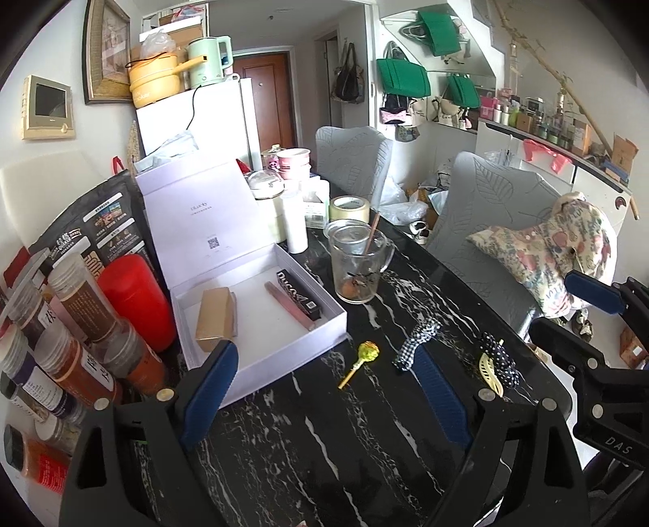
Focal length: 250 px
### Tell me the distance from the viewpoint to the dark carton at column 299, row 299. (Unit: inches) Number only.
15.6

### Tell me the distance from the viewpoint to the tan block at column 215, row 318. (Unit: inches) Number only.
13.2

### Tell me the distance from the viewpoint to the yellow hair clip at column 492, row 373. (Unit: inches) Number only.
10.5

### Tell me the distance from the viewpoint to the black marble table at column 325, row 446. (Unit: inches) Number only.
9.6

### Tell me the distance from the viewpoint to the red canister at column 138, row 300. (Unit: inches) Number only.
11.3

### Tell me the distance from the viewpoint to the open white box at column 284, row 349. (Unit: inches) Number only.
11.5

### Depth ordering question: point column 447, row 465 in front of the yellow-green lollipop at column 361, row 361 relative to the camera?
Yes.

